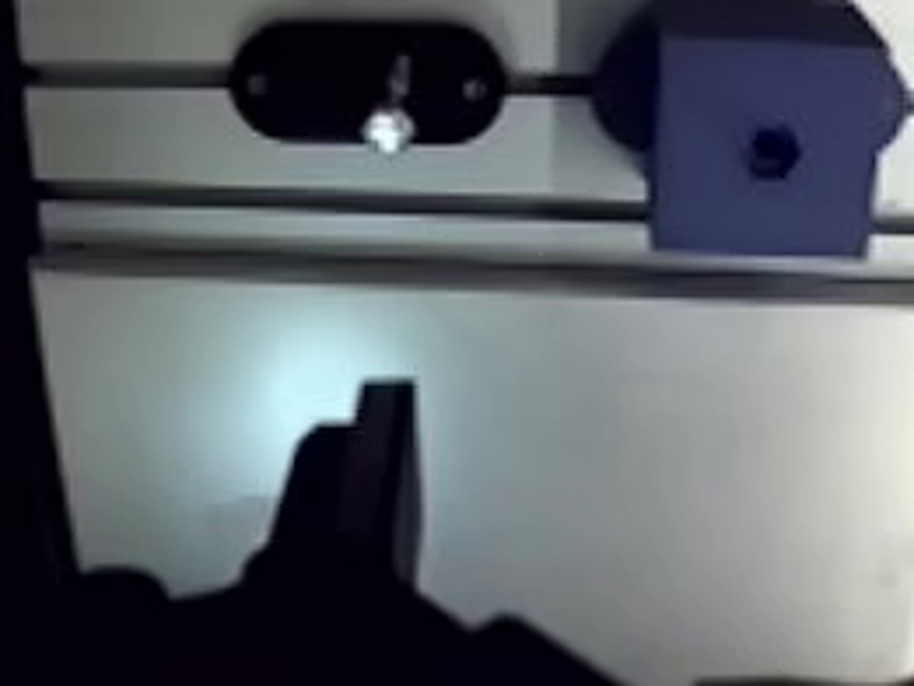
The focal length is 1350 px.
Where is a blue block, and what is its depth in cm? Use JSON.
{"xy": [758, 218], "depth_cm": 44.4}
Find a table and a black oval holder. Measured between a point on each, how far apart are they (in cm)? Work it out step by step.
Table: pixel (856, 404), depth ≈ 53.7 cm
Black oval holder: pixel (302, 78), depth ≈ 49.1 cm
Difference in the image plane ≈ 25.2 cm
Depth difference = 53.7 - 49.1 = 4.6 cm
Distance = sqrt(difference in the image plane^2 + depth difference^2) = sqrt(25.2^2 + 4.6^2) = 25.6 cm
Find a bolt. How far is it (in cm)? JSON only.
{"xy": [390, 120], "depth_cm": 46.0}
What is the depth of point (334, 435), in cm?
15.4
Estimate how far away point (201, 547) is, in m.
0.586
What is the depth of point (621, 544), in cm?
57.0
